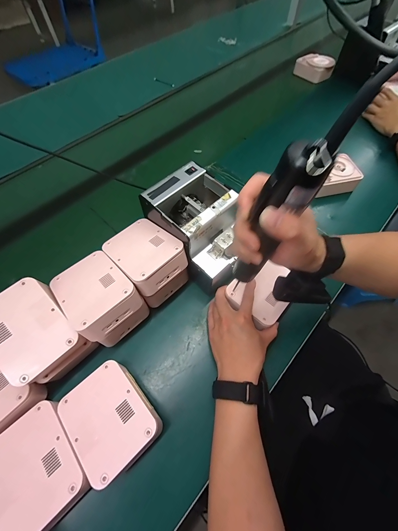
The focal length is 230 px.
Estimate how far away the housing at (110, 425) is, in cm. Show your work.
Edge pixels: (77, 458), (147, 398)
Physical size ~ 13.7 cm
Apparent size = sqrt((147 - 77)**2 + (458 - 398)**2) = 92 px
Depth = focal length * physical size / apparent size = 230 * 13.7 / 92 = 34.2 cm
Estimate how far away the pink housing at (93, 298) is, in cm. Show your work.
Edge pixels: (73, 264), (122, 338)
Physical size ~ 13.9 cm
Apparent size = sqrt((122 - 73)**2 + (338 - 264)**2) = 89 px
Depth = focal length * physical size / apparent size = 230 * 13.9 / 89 = 35.9 cm
